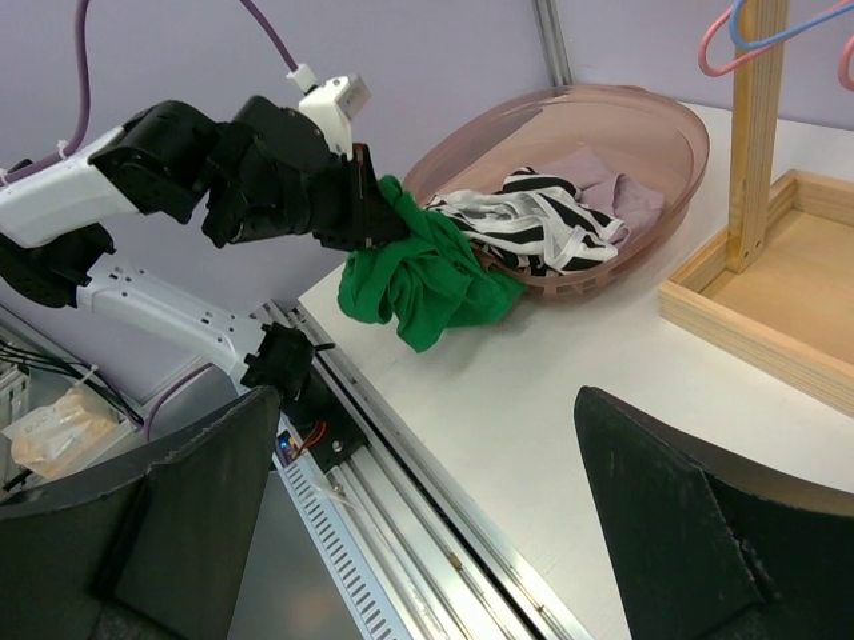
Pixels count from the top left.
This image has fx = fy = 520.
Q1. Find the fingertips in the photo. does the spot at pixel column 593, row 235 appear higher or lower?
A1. higher

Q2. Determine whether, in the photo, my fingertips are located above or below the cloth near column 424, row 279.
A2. below

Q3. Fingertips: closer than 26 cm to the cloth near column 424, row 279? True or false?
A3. false

